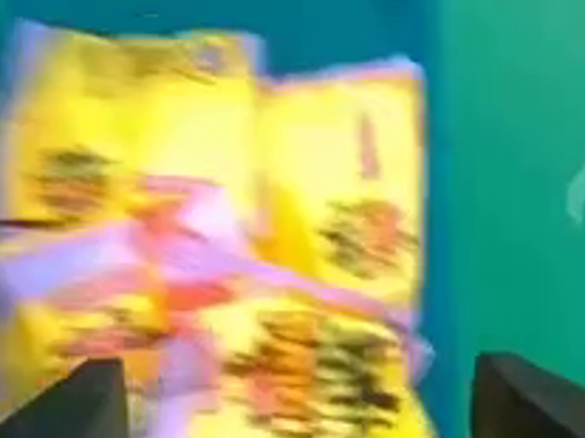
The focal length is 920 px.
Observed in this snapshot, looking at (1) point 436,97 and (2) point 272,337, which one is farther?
(1) point 436,97

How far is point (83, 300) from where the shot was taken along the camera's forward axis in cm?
22.4

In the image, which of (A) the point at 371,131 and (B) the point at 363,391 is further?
(A) the point at 371,131

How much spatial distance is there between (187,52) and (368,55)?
0.185 ft

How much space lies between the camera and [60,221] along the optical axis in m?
0.242

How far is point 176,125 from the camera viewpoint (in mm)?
271

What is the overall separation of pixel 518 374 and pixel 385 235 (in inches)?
5.98

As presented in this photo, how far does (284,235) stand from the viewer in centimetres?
25.0

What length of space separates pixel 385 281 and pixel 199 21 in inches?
4.33

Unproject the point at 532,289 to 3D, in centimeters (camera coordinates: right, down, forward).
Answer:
(8.4, 2.5, 33.6)

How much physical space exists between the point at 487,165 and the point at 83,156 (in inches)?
6.33

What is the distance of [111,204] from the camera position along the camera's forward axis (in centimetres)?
24.8

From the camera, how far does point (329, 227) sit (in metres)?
0.250

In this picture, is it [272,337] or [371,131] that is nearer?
[272,337]

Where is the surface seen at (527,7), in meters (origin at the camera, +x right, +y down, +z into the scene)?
(0.096, -0.088, 0.395)

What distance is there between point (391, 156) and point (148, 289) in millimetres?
78

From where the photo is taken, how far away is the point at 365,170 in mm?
258

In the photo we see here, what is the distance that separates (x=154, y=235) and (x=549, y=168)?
182 mm

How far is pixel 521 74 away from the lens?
37.7cm

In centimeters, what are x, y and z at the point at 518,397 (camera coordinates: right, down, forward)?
(2.2, 1.8, 9.3)

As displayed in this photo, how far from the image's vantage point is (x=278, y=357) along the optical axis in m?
0.221
